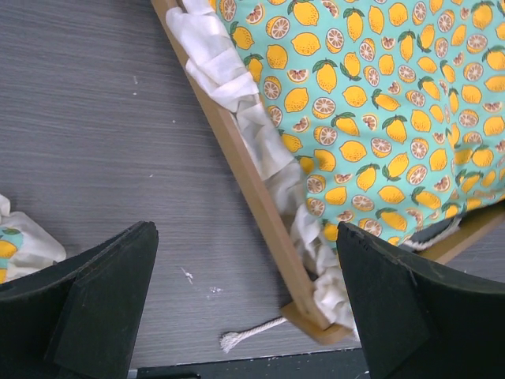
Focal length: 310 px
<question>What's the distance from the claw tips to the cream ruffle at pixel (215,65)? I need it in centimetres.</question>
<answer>16.1</answer>
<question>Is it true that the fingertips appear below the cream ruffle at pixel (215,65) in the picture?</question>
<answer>yes</answer>
